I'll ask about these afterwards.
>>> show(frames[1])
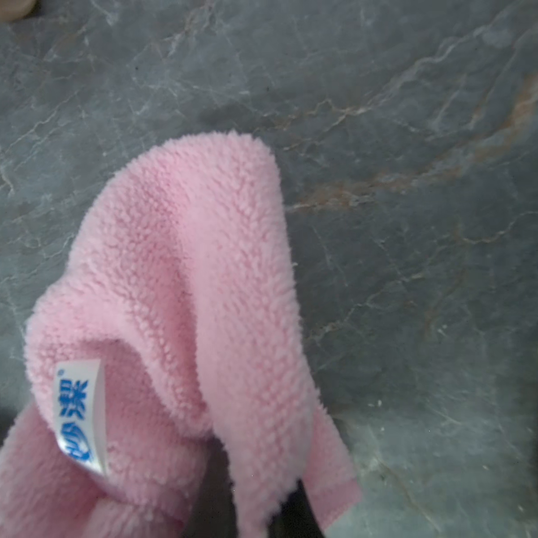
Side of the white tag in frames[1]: left.
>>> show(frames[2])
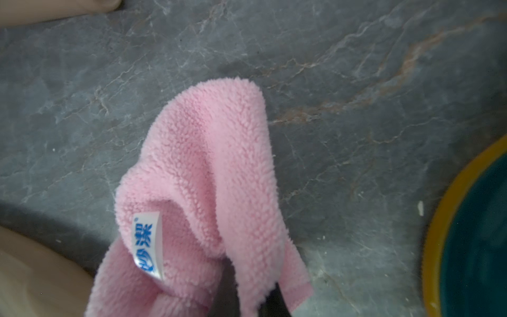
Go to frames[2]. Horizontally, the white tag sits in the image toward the left.
